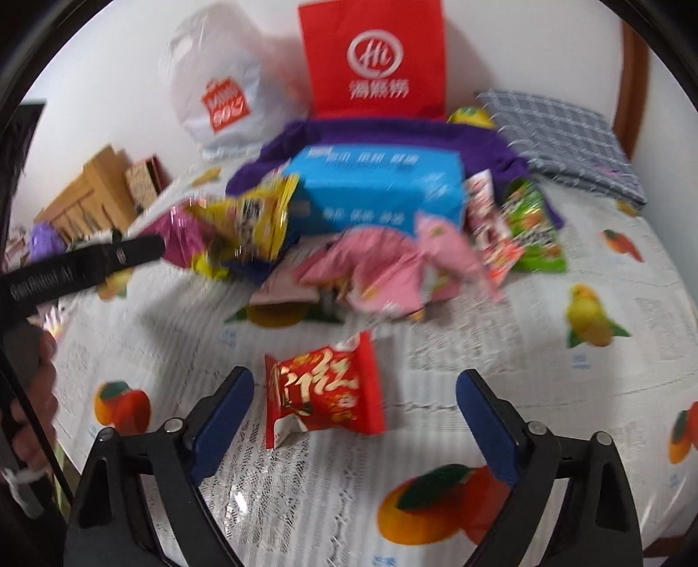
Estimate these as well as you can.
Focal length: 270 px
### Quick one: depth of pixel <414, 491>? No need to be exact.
0.11 m

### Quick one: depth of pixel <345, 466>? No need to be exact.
0.12 m

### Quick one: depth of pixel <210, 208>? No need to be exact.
0.17 m

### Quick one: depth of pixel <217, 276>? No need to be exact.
0.20 m

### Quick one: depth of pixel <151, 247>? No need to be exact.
0.12 m

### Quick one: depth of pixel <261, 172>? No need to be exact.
0.28 m

